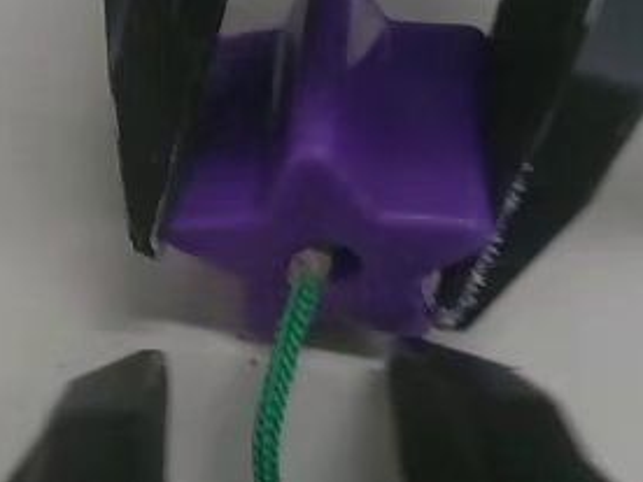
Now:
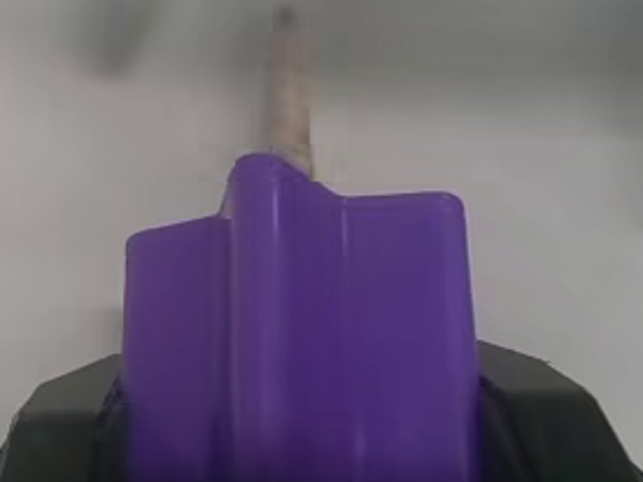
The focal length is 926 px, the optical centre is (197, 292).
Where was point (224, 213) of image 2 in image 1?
moved
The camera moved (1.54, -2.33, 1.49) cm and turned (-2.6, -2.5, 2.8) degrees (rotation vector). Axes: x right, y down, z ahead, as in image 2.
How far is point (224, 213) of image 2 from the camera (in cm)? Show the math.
Match in image 1: it moved, so can't triangulate
Depth by eye ≈ 8.4 cm
